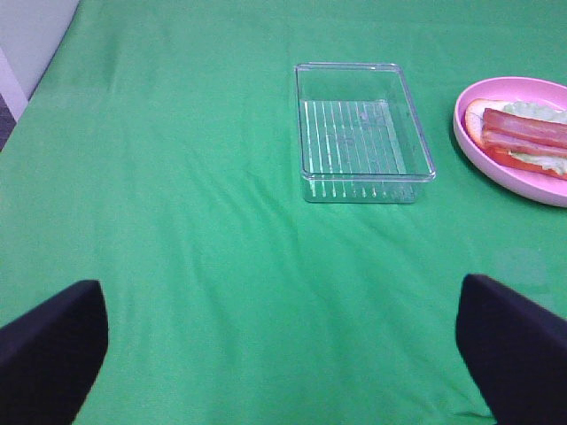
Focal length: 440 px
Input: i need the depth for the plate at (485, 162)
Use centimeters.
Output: 48.2
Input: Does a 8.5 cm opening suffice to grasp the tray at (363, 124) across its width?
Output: No
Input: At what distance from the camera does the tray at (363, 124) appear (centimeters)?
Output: 55.3
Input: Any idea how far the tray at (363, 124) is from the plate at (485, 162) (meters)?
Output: 0.149
